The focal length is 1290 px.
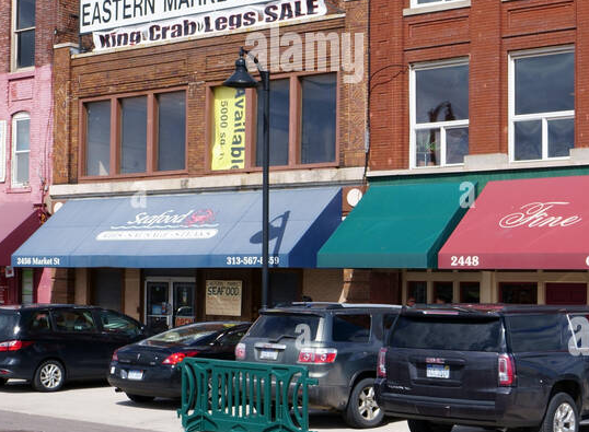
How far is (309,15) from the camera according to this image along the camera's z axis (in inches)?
1105

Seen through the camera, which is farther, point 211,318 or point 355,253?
point 211,318

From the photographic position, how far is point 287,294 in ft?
94.0

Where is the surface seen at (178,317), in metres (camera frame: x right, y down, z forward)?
(-2.75, 2.41, 30.94)

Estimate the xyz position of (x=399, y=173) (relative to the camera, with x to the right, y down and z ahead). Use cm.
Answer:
(211, -86, 2596)

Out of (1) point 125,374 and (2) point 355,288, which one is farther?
(2) point 355,288

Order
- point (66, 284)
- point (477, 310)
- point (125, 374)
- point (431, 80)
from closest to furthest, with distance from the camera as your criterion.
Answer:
point (477, 310) → point (125, 374) → point (431, 80) → point (66, 284)

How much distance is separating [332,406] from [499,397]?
369cm

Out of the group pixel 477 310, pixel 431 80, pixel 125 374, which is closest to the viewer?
pixel 477 310

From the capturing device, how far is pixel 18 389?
23.7 m

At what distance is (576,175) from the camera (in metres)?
23.3

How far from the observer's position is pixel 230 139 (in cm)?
2975

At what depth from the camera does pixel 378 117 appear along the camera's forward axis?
26.4m

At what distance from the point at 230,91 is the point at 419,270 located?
6990 millimetres

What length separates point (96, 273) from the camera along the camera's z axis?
108ft

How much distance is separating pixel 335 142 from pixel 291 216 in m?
1.92

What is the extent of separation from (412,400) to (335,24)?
13365mm

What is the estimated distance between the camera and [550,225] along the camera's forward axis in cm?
2233

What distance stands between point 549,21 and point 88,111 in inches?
550

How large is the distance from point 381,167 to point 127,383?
786 cm

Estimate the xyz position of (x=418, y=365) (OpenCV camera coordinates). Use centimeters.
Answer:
(150, 179, 1567)

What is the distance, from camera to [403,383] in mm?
15849

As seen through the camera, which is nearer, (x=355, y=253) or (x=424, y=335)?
(x=424, y=335)
